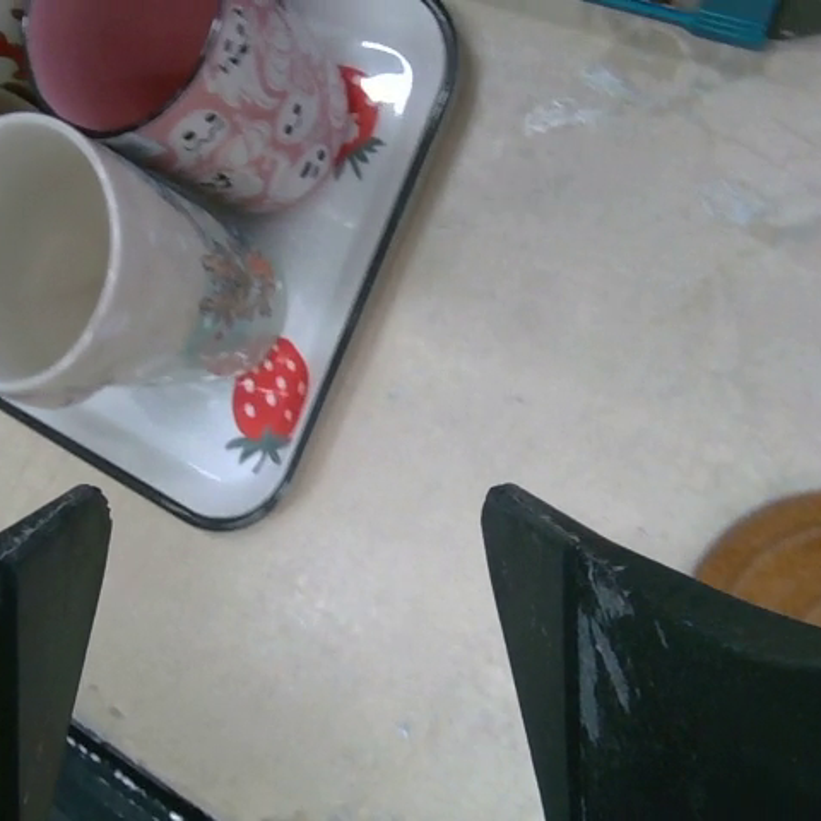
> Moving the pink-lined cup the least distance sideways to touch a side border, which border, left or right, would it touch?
Left.
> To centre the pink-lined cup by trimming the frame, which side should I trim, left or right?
Right.
